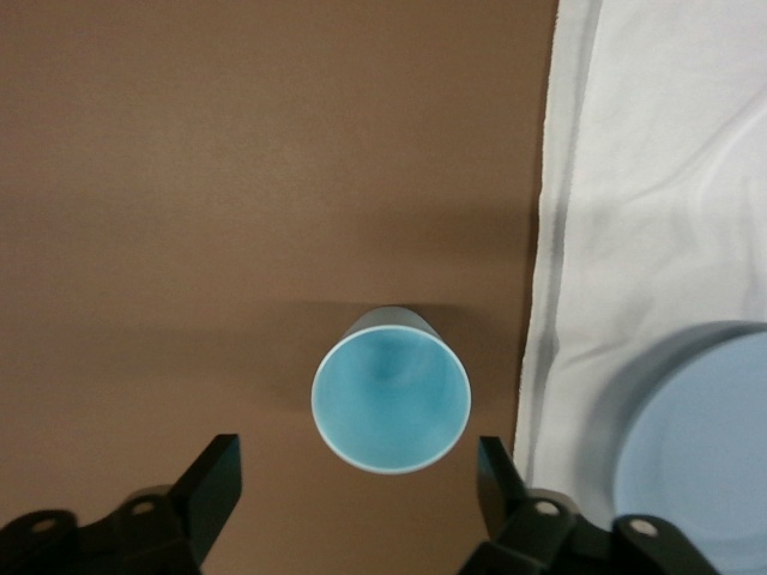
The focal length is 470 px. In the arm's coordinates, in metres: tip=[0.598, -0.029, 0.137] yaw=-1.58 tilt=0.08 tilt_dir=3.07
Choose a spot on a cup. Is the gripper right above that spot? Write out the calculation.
Cup: at (392, 388)
Going straight down, the gripper lands at: (372, 353)
Gap right in the picture ≈ 0.012 m
Gap up in the picture ≈ -0.024 m
Picture right, in the arm's axes = (cos(yaw), sin(yaw)) = (cos(-1.58), sin(-1.58)) = (-0.009, -1.000)
Picture up, in the arm's axes = (-sin(yaw), cos(yaw)) = (1.000, -0.009)
Move = gap right × picture right + gap up × picture up = 0.012 × (-0.009, -1.000) + (-0.024) × (1.000, -0.009) = (-0.024, -0.012) m
Target = tip + move = (0.598, -0.029) + (-0.024, -0.012) = (0.574, -0.041) m
Distance to move = √((-0.024)² + (-0.012)²) = 0.027 m
Lined up (within 0.02 m)? 0.027 ≥ 0.02, so no
